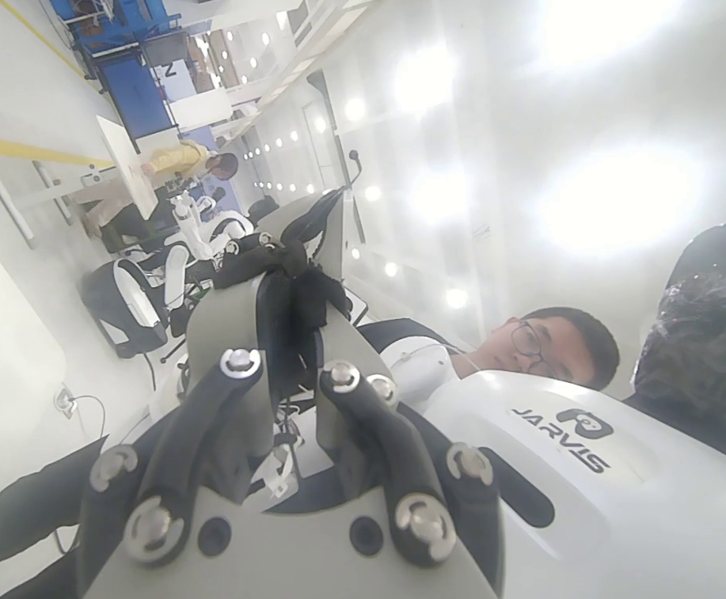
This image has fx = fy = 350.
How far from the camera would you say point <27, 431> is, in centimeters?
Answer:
42.7 cm
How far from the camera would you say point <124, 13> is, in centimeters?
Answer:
382.5 cm
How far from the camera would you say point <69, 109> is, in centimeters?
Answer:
295.3 cm
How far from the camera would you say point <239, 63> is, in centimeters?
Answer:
562.1 cm
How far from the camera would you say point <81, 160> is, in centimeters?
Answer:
282.6 cm
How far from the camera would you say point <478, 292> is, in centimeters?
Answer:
504.5 cm
